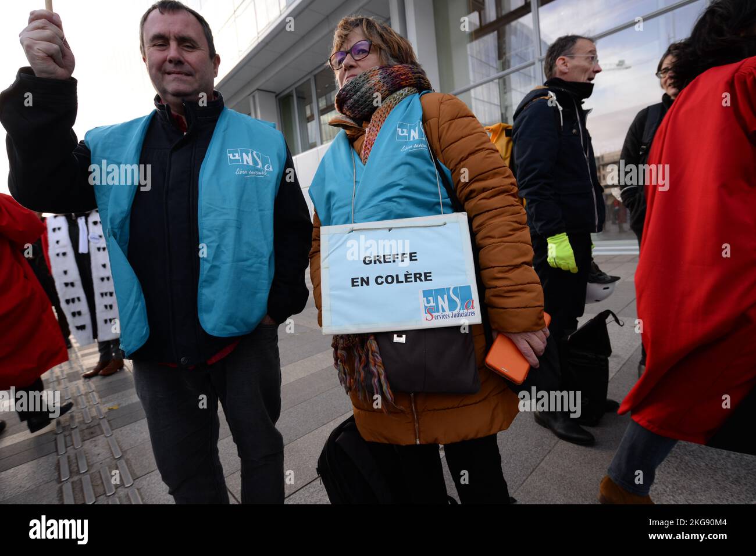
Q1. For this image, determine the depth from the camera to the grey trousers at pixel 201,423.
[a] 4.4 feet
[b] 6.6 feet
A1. a

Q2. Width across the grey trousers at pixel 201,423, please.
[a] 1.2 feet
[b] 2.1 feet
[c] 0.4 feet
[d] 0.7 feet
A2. a

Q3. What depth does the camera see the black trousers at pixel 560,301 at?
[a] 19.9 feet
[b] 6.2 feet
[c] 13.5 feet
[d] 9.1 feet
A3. b

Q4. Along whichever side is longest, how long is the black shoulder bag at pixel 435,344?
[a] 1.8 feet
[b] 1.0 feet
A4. a

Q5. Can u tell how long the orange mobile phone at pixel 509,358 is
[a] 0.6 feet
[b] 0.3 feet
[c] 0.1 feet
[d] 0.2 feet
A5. a

